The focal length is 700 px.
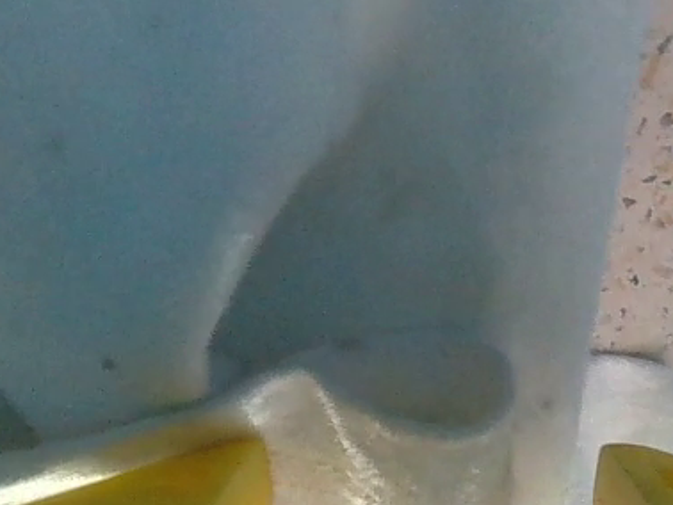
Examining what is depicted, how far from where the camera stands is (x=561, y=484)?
139mm

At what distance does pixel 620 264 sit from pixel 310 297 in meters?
0.061

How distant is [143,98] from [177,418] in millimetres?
43

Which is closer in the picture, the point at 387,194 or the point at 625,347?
the point at 387,194

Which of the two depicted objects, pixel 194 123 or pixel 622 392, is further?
pixel 622 392

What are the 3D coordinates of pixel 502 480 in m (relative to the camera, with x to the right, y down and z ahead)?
(0.030, 0.041, 0.123)

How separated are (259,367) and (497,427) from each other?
4.0 centimetres

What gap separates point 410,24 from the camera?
0.295ft

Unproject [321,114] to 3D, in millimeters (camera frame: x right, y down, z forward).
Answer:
(-2, -18, 93)

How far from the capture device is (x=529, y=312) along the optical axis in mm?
119

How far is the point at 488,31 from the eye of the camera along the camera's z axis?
0.093 m

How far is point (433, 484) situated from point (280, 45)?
7.2 centimetres

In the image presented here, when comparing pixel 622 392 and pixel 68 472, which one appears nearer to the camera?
pixel 68 472

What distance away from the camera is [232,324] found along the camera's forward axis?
0.346ft

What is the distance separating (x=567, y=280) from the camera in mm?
120

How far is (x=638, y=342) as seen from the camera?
0.465 ft

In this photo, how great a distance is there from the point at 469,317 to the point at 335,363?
24 mm

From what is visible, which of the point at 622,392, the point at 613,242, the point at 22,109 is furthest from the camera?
the point at 622,392

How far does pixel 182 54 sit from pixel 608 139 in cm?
6.8

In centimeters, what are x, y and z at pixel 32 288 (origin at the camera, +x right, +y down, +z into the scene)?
(-3.9, 0.5, 9.5)

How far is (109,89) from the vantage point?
0.276 ft

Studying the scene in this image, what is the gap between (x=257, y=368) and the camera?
108 millimetres

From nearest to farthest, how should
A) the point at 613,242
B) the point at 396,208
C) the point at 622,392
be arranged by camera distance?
the point at 396,208 → the point at 613,242 → the point at 622,392
